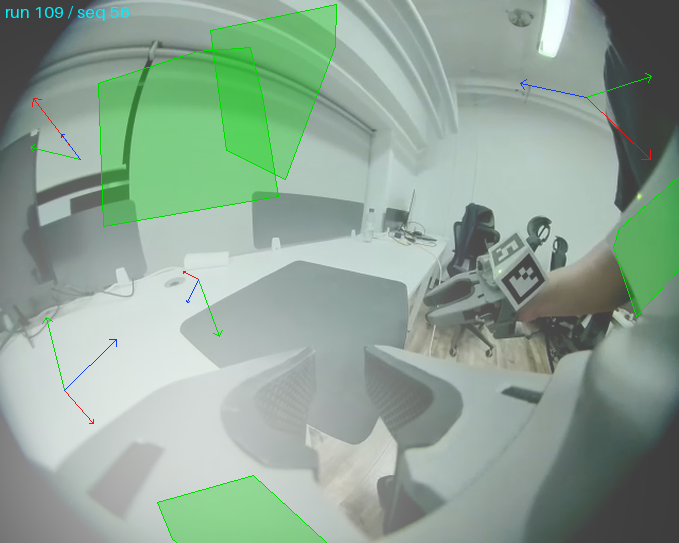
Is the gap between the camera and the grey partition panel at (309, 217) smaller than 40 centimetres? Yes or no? No
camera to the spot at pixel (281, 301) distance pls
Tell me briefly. The camera is 34.6 centimetres from the spot at pixel (281, 301).
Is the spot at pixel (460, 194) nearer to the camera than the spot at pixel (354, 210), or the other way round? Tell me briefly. The spot at pixel (354, 210) is the nearer one.
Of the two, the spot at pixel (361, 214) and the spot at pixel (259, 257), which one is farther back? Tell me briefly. The farther one is the spot at pixel (361, 214).
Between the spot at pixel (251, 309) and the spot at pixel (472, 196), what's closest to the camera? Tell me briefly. The spot at pixel (251, 309) is nearer.
